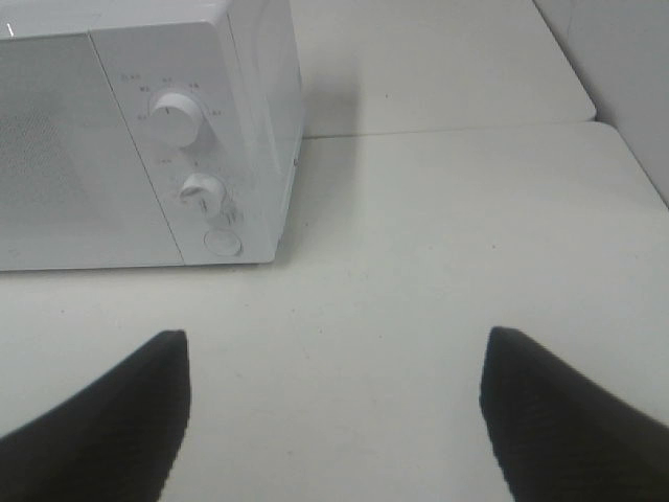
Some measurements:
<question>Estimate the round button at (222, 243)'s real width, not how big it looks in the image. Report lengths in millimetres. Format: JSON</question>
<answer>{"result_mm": 35}</answer>
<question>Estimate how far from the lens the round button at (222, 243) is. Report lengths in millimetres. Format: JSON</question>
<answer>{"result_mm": 502}</answer>
